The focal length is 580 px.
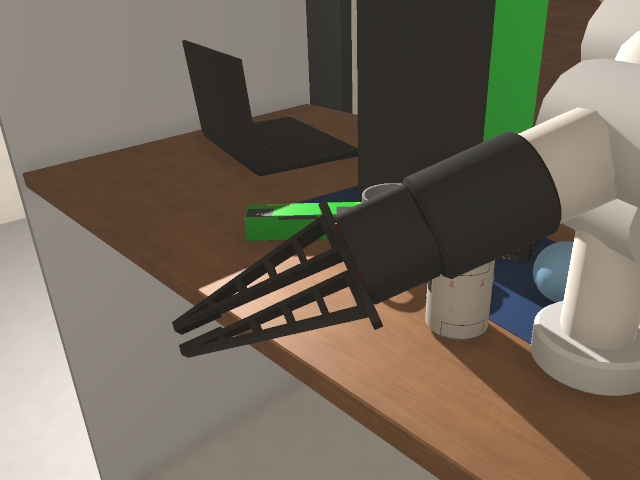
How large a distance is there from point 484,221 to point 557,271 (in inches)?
11.97

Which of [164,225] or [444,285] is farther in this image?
[164,225]

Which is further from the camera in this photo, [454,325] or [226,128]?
[226,128]

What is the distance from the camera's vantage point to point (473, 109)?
79.8cm

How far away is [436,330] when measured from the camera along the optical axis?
0.577 metres

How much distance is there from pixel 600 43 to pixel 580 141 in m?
0.142

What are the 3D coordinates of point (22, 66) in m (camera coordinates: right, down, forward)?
(-0.535, -0.312, 1.043)

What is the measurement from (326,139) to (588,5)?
105.9cm

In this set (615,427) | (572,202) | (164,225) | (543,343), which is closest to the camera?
(572,202)

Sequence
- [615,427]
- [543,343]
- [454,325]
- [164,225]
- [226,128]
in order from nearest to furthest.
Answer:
[615,427], [543,343], [454,325], [164,225], [226,128]

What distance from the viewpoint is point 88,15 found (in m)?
1.093

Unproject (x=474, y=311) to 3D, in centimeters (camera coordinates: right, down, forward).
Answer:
(14.8, 6.9, 55.6)

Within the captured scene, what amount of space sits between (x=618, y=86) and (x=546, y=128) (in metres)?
0.046

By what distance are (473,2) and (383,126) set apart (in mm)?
195

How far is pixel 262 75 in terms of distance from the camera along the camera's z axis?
140.4 cm

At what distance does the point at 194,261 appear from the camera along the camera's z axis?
74.9cm

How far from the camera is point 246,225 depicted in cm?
78.4

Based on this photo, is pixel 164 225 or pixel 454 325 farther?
pixel 164 225

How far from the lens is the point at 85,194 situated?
3.224 feet

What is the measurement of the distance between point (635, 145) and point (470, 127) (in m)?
0.503

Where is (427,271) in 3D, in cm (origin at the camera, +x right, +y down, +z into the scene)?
(6.6, 1.9, 35.6)

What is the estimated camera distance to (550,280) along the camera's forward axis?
599 mm

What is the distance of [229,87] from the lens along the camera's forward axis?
1010 mm
